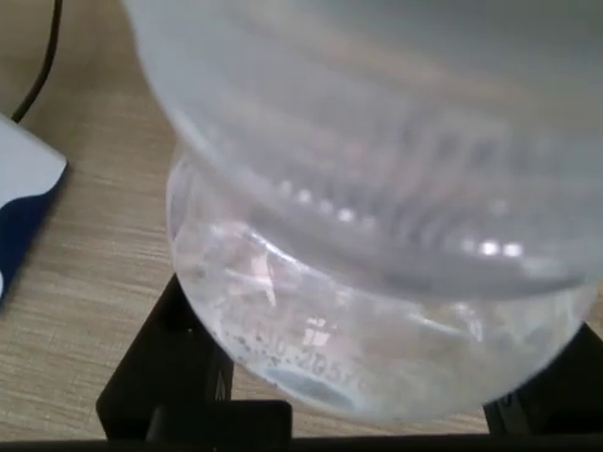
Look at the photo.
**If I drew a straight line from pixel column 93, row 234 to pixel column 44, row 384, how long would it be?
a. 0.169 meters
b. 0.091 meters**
b

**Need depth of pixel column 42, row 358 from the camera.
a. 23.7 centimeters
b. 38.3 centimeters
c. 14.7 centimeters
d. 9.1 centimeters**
a

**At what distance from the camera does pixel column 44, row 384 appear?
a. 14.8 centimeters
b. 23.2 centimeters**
b

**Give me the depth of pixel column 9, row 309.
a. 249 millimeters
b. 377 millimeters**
a

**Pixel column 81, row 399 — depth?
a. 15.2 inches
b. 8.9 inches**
b

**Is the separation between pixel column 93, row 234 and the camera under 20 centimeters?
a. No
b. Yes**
a

